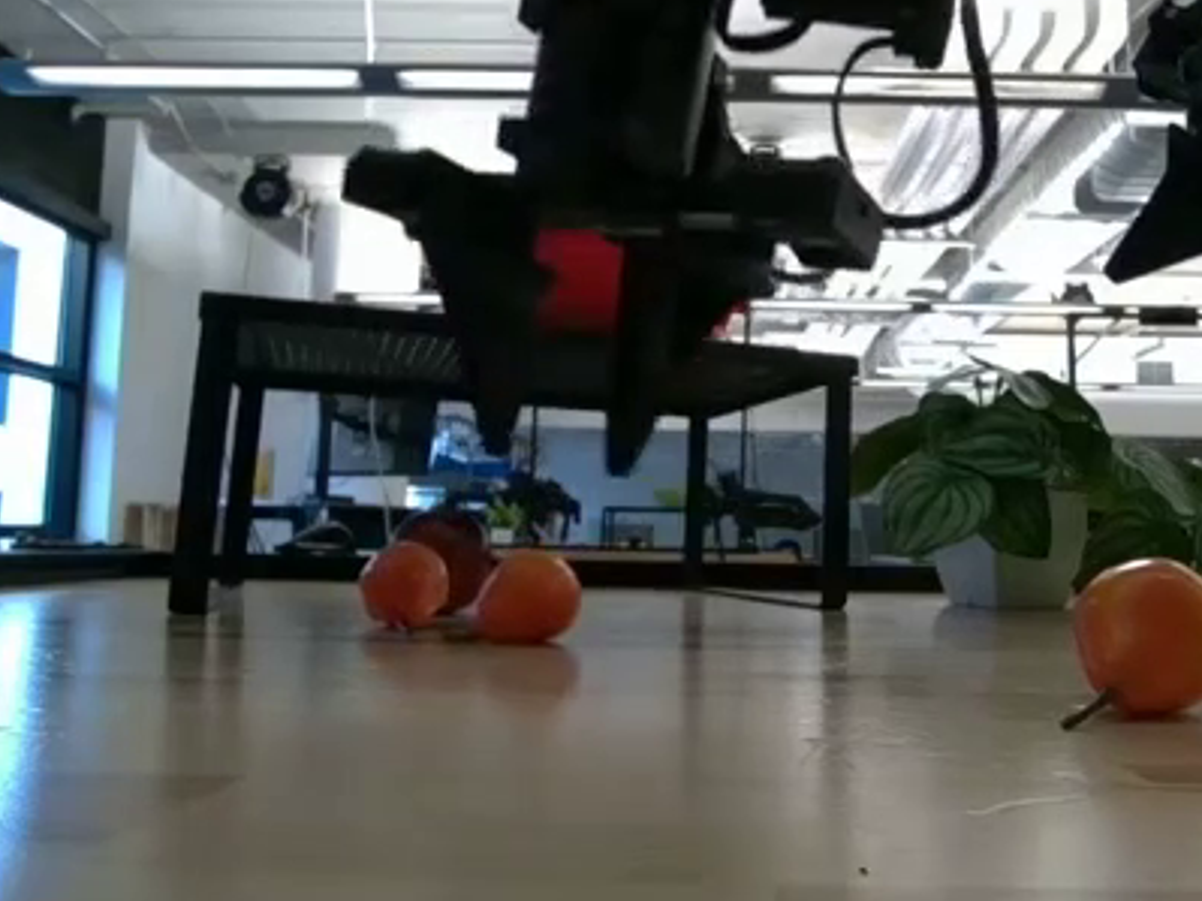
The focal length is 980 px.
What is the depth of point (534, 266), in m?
0.347
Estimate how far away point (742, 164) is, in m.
0.269
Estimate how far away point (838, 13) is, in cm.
31.9
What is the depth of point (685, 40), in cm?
30.6
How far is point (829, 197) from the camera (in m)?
0.260
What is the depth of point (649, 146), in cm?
30.2
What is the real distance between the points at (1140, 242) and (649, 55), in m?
0.325
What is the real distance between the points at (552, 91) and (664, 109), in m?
0.035
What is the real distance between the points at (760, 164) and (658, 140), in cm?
5.0
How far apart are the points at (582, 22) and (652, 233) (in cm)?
7.4
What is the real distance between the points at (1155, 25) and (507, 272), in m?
0.372
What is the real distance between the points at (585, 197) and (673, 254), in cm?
5.8
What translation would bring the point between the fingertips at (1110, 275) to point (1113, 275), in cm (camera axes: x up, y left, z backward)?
-0.1, 0.0, 0.5
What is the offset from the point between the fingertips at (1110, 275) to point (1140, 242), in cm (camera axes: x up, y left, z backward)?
1.5, -1.0, 1.5
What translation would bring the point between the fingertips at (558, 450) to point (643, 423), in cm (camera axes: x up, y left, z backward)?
0.9, -2.9, 1.4
